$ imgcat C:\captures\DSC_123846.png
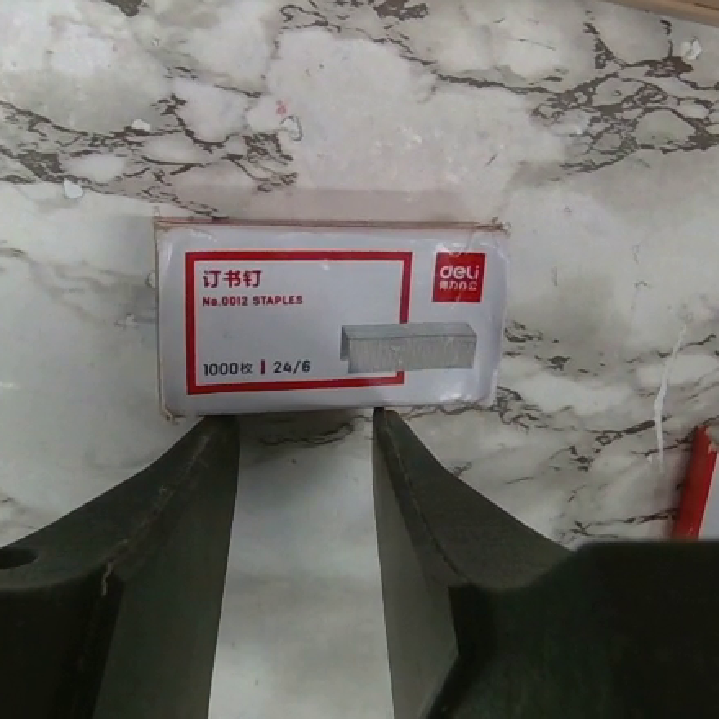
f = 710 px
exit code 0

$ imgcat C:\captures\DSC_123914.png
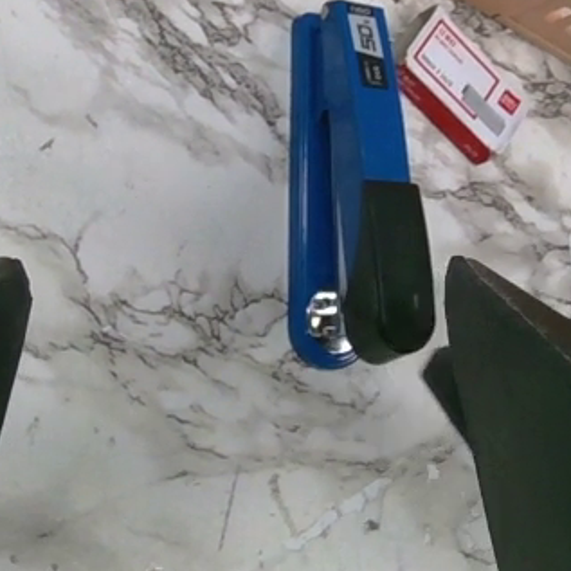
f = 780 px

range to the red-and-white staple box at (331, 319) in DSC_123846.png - 135 millimeters.
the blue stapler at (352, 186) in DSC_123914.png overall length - 142 millimeters.
